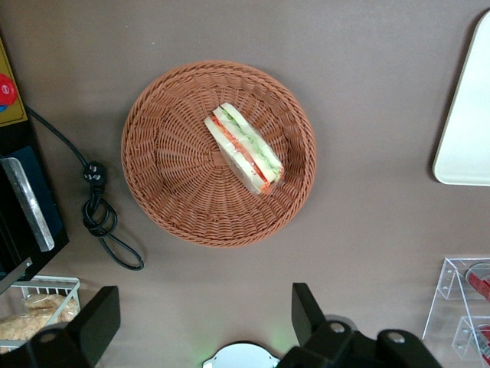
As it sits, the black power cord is 3.1 cm tall.
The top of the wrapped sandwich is 9.2 cm above the tabletop.
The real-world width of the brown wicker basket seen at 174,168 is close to 29.0 cm.
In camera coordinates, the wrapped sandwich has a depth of 41.8 cm.
